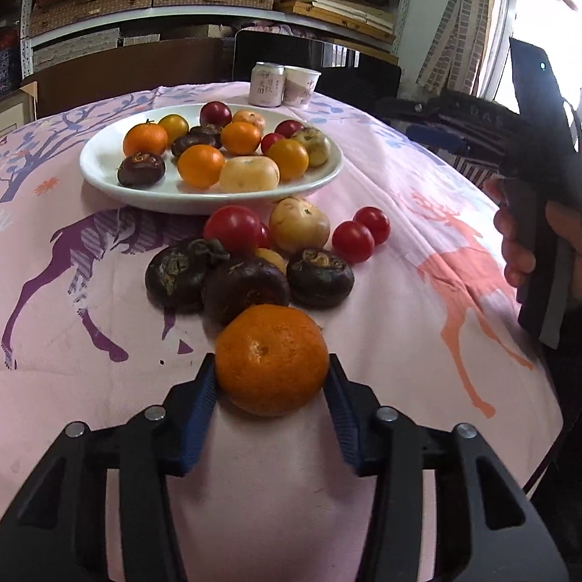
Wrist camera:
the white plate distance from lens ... 21.3 cm.
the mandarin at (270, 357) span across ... 4.5 cm.
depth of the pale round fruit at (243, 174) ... 17.8 cm.
